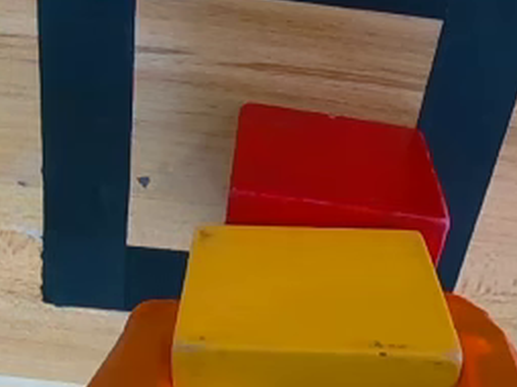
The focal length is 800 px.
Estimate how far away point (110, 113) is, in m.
0.174
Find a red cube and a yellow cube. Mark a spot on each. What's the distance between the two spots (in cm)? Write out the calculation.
Red cube: at (308, 170), depth ≈ 15.0 cm
Yellow cube: at (314, 353), depth ≈ 11.2 cm
Offset across the image ≈ 3.1 cm
Depth offset = 15.0 − 11.2 = 3.8 cm
Straight-line distance = √(offset across the image² + depth offset²) = √(3.1² + 3.8²) = 4.9 cm
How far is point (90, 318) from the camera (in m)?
0.206
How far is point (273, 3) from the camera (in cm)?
16.0
